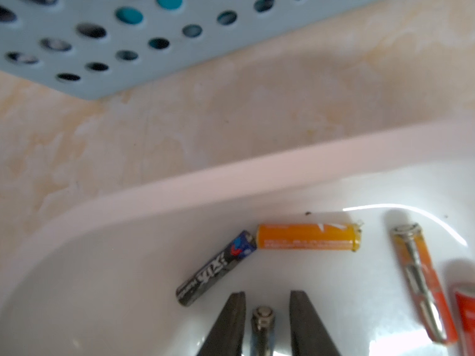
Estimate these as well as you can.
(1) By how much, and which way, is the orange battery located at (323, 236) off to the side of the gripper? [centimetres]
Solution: 2.4 centimetres to the right
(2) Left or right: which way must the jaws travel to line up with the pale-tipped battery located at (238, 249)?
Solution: left
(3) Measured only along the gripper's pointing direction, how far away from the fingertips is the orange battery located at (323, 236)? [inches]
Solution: around 0.3 inches
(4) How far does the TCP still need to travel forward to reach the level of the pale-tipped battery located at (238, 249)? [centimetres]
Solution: around 1.1 centimetres
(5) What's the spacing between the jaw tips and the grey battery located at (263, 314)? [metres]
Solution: around 0.005 metres
